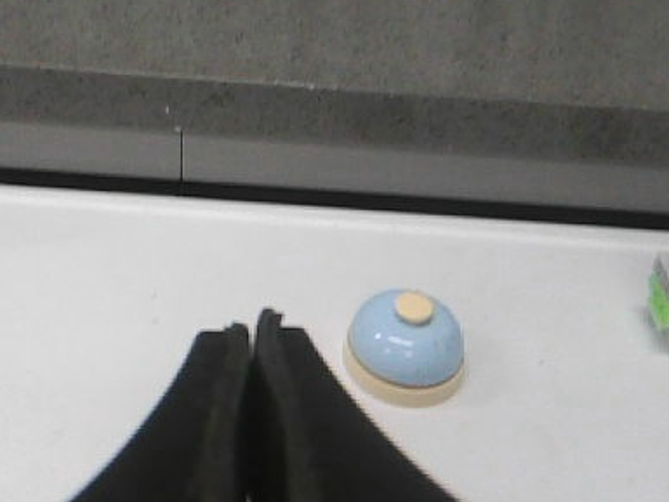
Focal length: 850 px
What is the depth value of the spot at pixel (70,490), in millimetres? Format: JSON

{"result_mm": 390}

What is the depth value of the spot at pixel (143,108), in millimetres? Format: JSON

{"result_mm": 512}

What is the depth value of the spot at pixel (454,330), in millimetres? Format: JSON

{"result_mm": 454}

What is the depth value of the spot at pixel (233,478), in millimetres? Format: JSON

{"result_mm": 90}

